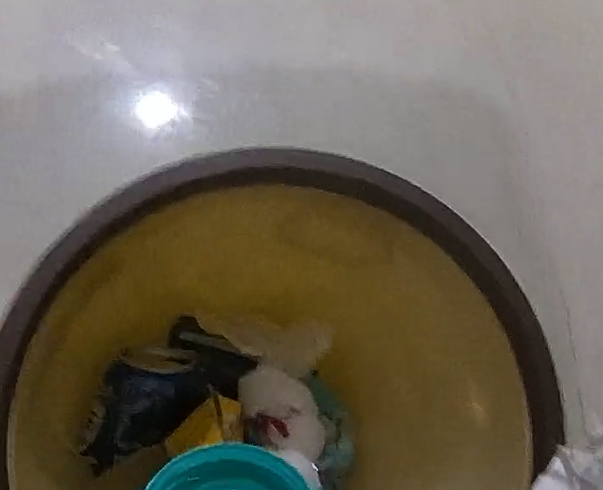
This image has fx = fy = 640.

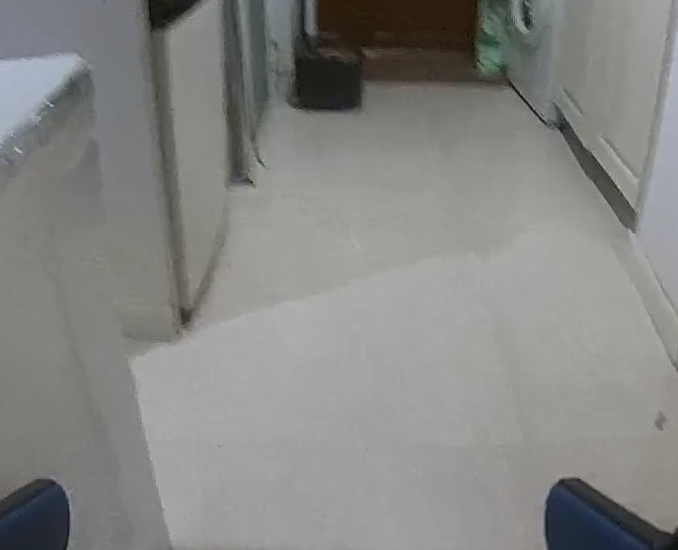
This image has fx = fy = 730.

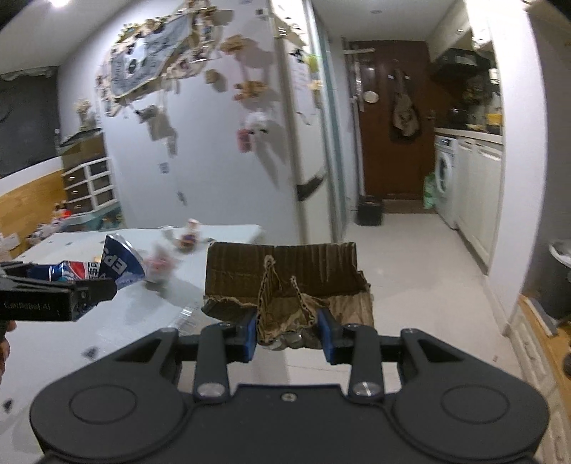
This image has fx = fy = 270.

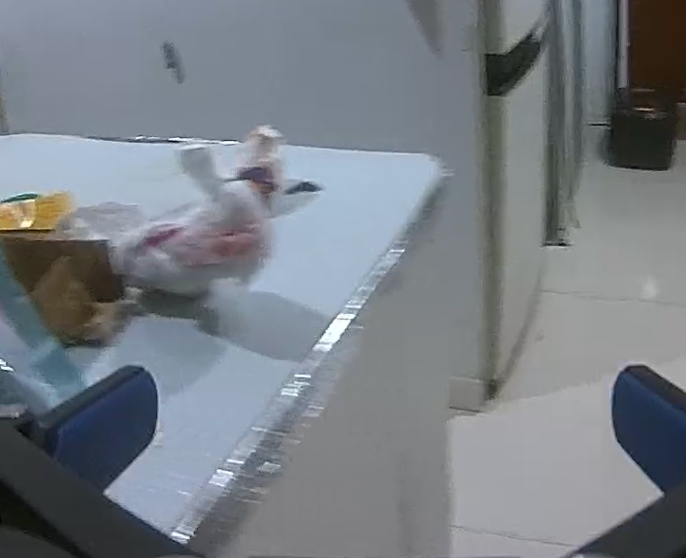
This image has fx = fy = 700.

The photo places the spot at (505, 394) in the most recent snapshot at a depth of fifty-six inches.
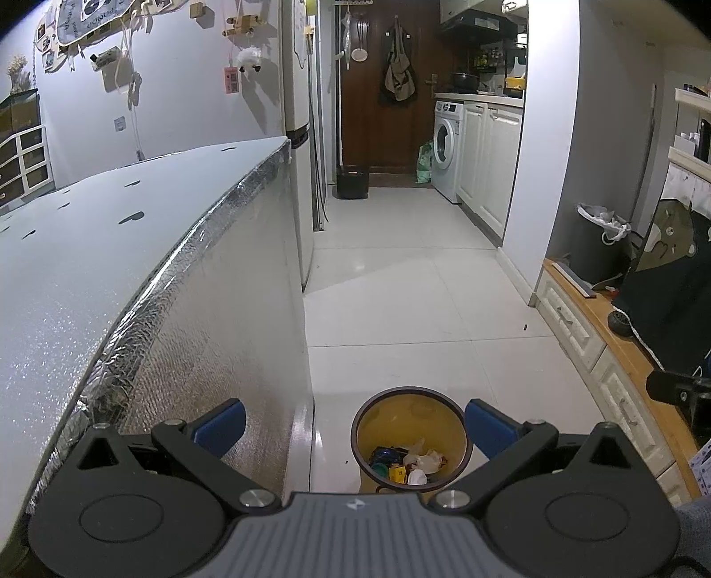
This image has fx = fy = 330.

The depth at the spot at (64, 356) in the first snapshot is eleven inches.
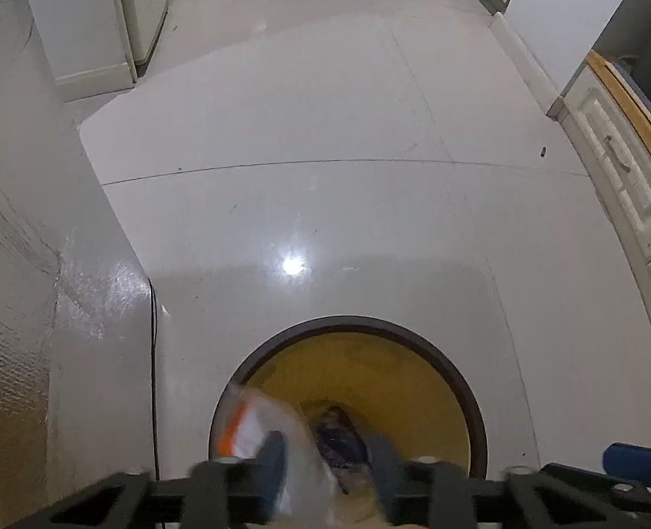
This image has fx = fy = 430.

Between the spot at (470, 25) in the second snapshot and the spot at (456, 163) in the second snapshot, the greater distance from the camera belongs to the spot at (470, 25) in the second snapshot.
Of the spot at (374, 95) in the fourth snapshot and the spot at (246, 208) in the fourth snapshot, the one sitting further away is the spot at (374, 95) in the fourth snapshot.
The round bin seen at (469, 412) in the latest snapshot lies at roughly fourteen inches from the camera.
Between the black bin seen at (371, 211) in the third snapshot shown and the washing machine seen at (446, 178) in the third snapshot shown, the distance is thirty-one inches.
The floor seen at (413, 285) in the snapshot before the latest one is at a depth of fifty-nine inches.
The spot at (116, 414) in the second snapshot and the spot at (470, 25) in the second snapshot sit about one hundred twelve inches from each other.
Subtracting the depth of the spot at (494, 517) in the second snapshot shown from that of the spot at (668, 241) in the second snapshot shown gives sixteen inches.
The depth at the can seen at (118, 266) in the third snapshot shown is seven inches.
